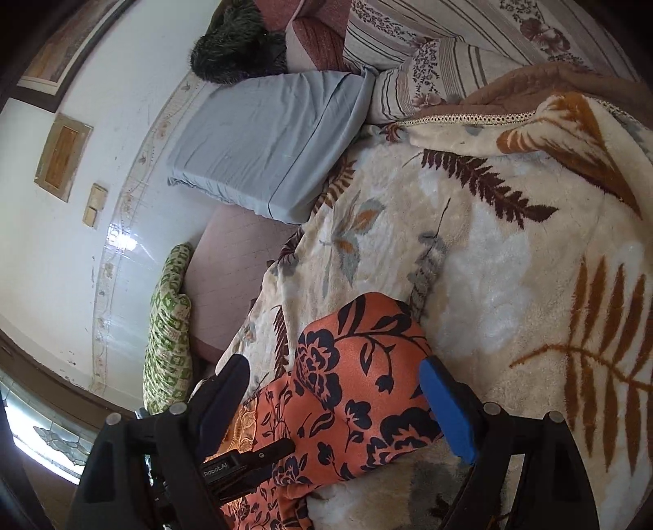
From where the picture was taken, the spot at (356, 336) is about 0.170 metres away.
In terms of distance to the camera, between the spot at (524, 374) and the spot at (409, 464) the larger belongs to the spot at (409, 464).
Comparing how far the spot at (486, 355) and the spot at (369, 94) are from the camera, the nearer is the spot at (486, 355).
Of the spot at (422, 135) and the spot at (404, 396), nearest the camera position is the spot at (404, 396).
